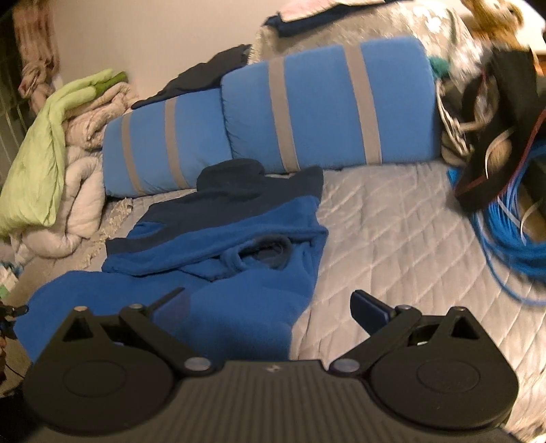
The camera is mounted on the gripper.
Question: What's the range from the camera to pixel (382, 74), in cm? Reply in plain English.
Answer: The distance between the lens and pixel (382, 74) is 46.6 cm.

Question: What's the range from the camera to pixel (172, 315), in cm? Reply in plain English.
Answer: The distance between the lens and pixel (172, 315) is 10.4 cm.

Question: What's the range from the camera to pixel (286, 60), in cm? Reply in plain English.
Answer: The distance between the lens and pixel (286, 60) is 55.3 cm.

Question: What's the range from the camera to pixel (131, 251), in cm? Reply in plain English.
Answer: The distance between the lens and pixel (131, 251) is 49.4 cm.

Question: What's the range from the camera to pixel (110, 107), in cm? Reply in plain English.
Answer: The distance between the lens and pixel (110, 107) is 83.7 cm.

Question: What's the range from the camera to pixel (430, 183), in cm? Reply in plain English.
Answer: The distance between the lens and pixel (430, 183) is 45.7 cm.

